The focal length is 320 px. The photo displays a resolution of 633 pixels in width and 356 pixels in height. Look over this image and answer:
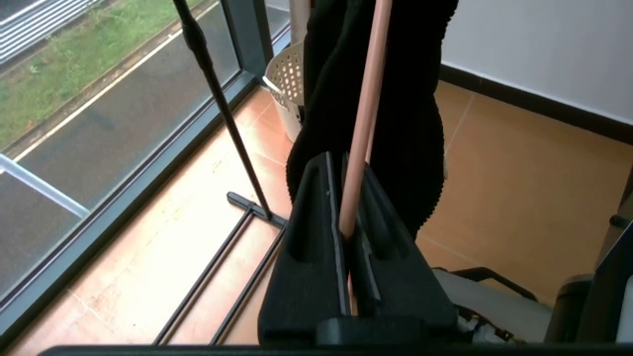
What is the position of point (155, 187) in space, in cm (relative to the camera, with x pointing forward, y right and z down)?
(136.9, -67.1, 3.7)

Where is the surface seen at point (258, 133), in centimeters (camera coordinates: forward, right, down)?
(152.0, -25.6, -21.6)

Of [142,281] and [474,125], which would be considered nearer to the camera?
[142,281]

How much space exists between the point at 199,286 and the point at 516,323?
3.245 feet

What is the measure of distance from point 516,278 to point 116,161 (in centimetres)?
155.2

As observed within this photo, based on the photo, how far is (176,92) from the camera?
1.356m

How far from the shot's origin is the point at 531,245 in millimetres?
1165

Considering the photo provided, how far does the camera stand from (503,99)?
152.6 centimetres

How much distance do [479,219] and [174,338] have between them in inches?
46.43

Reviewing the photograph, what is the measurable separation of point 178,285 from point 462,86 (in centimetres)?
157.5

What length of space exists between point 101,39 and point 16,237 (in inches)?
28.21

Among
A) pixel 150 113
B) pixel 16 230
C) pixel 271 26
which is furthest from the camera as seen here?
pixel 271 26

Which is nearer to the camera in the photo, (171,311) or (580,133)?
(171,311)

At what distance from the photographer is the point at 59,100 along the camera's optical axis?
0.980 metres

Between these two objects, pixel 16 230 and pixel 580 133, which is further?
pixel 580 133

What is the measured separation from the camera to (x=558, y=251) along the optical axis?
1.148 metres

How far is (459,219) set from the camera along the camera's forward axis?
1239 mm

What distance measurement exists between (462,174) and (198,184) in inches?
44.35

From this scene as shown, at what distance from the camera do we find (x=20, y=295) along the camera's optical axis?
3.670ft

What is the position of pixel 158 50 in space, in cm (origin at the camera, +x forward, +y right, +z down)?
(118.8, -57.3, -47.6)

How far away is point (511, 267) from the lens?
44.49 inches

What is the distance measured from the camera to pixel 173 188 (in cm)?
139.1

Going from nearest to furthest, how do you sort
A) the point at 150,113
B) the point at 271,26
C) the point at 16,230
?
the point at 16,230 < the point at 150,113 < the point at 271,26
